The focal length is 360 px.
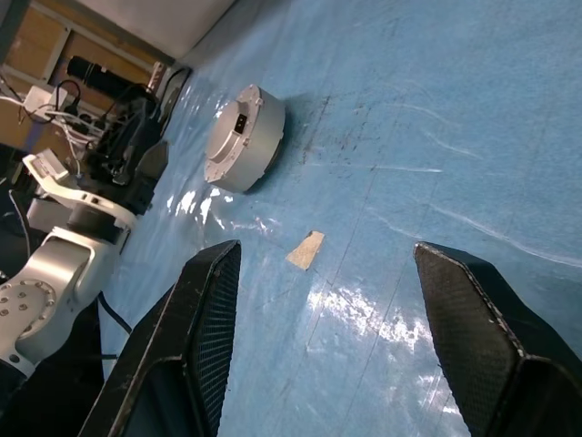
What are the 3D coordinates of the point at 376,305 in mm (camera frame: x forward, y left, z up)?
(171, -43, -42)

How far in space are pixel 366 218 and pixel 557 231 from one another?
0.09m

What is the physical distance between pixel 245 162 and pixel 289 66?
131 millimetres

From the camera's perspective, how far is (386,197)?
19.1cm

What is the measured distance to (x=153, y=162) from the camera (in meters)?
0.36

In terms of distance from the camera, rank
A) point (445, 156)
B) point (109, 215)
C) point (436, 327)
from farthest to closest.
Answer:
point (109, 215), point (445, 156), point (436, 327)

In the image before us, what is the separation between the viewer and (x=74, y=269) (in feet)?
1.02

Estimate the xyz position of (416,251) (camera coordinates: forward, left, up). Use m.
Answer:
(0.110, -0.040, -0.010)

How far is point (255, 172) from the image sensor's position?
29.6 centimetres

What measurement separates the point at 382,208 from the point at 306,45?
0.22 metres

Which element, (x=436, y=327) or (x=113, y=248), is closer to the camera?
(x=436, y=327)

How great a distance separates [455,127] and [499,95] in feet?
0.07

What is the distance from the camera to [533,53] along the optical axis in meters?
0.15

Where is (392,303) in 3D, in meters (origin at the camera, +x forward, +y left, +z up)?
(0.164, -0.049, -0.039)

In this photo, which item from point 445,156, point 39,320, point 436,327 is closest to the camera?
point 436,327

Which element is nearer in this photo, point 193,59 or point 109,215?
point 109,215

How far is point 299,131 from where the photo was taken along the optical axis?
29.4 centimetres

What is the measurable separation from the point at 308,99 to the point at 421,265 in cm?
22.7

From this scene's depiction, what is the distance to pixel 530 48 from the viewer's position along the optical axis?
155 millimetres

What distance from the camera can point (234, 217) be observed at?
332mm

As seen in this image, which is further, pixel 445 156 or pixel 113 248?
pixel 113 248

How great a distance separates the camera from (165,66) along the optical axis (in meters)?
0.96

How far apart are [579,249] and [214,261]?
0.12m
